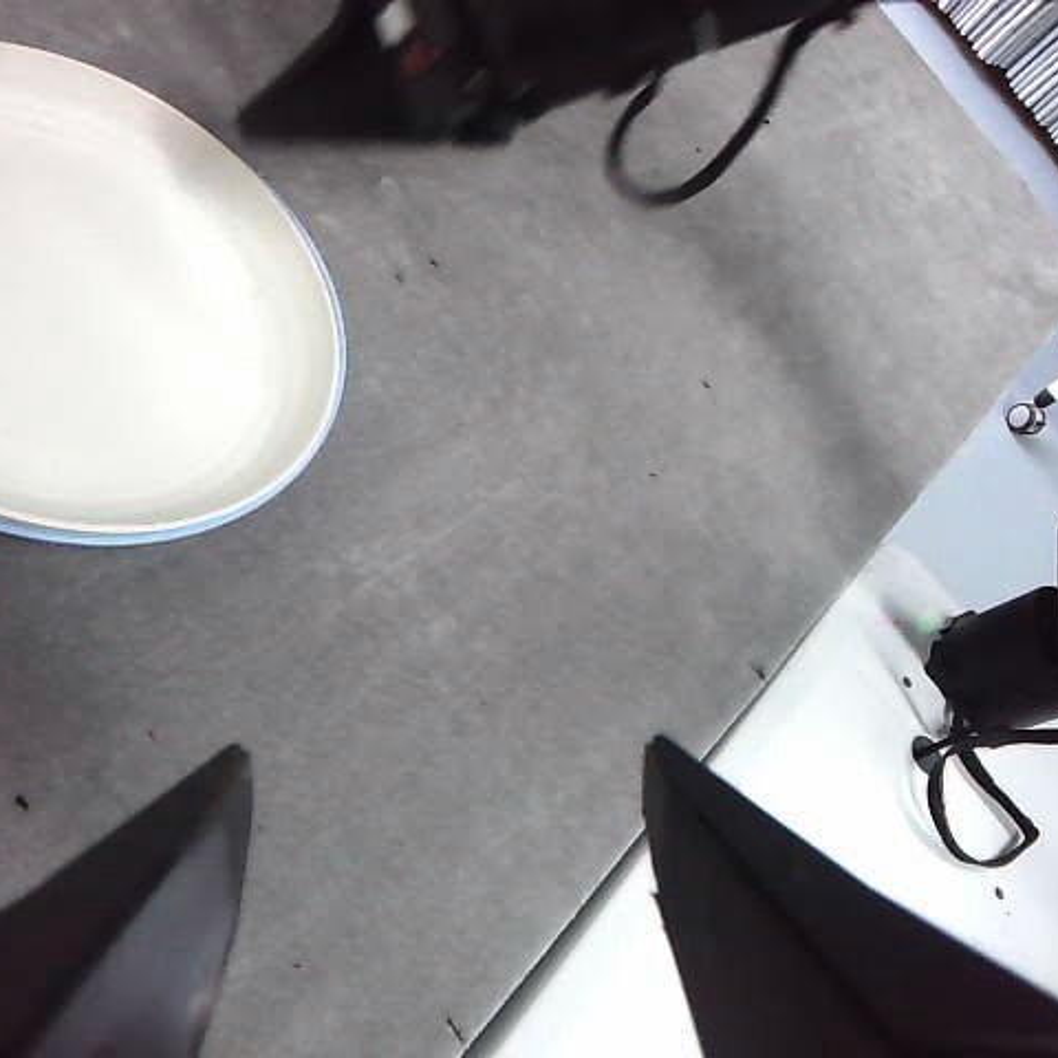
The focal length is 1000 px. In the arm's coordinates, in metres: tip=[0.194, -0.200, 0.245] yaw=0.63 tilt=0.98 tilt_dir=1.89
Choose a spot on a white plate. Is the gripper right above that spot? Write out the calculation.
White plate: at (9, 276)
Spot straight below the gripper: (141, 998)
Gap right in the picture ≈ -0.089 m
Gap up in the picture ≈ 0.236 m
Picture right, in the arm's axes = (cos(yaw), sin(yaw)) = (cos(0.63), sin(0.63)) = (0.808, 0.589)
Picture up, in the arm's axes = (-sin(yaw), cos(yaw)) = (-0.589, 0.808)
Move = gap right × picture right + gap up × picture up = -0.089 × (0.808, 0.589) + 0.236 × (-0.589, 0.808) = (-0.211, 0.138) m
Target = tip + move = (0.194, -0.200) + (-0.211, 0.138) = (-0.017, -0.062) m
Length of the move = √((-0.211)² + 0.138²) = 0.252 m
Lined up (within 0.02 m)? 0.252 ≥ 0.02, so no
